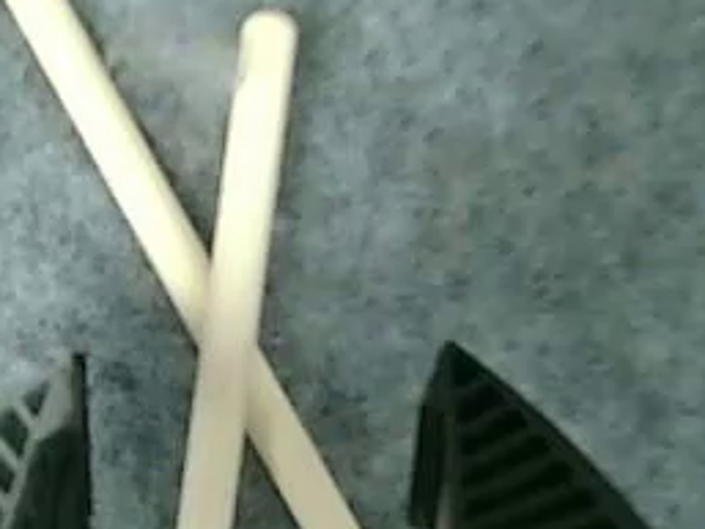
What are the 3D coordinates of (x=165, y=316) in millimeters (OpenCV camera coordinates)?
(-21, 6, 138)

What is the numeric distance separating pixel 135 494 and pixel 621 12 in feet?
0.256

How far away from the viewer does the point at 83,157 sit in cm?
13.4

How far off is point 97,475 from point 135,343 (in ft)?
0.050

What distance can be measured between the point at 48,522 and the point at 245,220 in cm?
4.2

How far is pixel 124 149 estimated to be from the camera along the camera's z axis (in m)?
0.133

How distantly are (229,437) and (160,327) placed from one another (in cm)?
1.4

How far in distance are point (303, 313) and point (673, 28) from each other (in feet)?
0.177

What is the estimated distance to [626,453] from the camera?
0.152 meters

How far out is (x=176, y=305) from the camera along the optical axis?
0.447 feet

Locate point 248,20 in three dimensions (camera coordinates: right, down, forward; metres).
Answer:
(-0.011, -0.026, 0.133)

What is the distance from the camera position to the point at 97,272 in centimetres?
13.5

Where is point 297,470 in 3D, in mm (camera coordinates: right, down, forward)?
(-6, 23, 141)

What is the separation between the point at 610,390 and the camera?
15.0 cm

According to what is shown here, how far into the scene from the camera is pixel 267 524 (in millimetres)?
143

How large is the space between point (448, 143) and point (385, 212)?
0.42 inches

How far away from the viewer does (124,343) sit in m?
0.137

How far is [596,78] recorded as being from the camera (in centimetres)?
14.6
